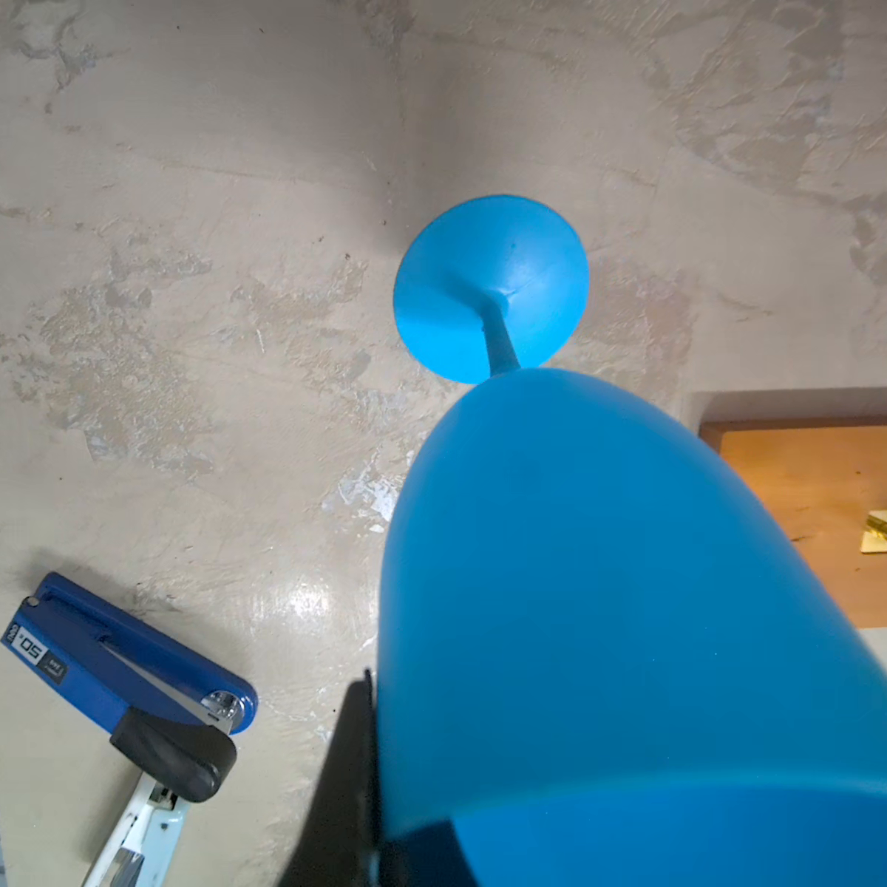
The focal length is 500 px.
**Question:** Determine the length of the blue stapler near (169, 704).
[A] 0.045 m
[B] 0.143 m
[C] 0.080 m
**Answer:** B

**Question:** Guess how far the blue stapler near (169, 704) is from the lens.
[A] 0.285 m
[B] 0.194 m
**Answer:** A

